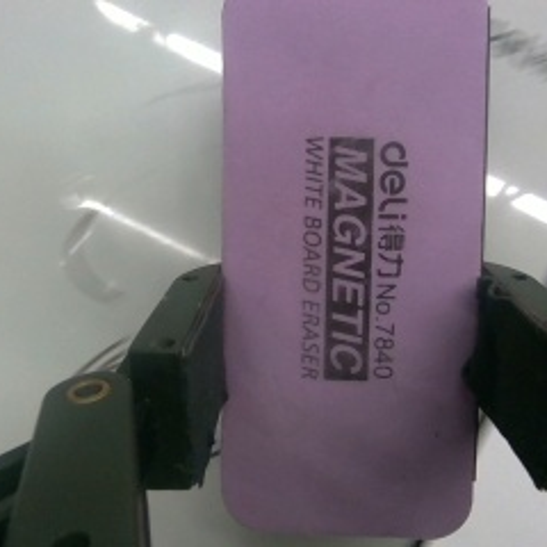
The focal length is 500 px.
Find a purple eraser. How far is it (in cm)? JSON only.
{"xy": [356, 74], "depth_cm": 9.0}
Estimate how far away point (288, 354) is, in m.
0.097
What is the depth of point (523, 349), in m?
0.079
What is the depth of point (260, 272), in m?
0.095
